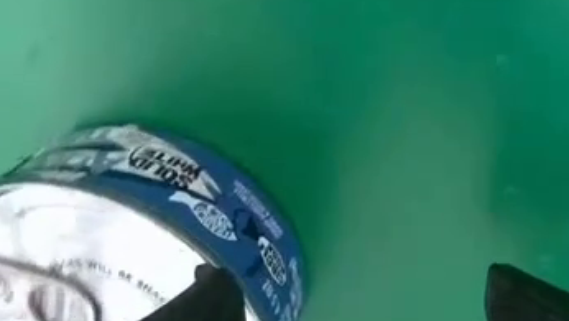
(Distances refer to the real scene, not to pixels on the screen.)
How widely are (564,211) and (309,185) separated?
0.190 ft

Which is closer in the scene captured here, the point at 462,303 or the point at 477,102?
the point at 477,102

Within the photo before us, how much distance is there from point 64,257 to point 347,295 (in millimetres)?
72

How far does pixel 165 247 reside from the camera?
0.402ft

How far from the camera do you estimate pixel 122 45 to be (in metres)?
0.13

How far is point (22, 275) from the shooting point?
14.2 cm

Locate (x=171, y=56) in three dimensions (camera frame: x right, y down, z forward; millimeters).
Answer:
(-25, -23, 124)

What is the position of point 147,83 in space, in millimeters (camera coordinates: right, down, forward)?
(-32, -18, 129)

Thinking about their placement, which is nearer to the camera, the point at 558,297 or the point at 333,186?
the point at 558,297

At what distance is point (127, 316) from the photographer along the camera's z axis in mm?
139

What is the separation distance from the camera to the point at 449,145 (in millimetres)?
114

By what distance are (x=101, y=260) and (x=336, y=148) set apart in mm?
63

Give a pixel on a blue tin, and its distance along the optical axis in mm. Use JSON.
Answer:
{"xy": [124, 267], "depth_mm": 130}

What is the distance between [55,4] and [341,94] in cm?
6.9

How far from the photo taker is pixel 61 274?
13.8 cm

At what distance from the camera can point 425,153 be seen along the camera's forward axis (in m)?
0.12

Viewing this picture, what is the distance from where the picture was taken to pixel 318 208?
0.13 m
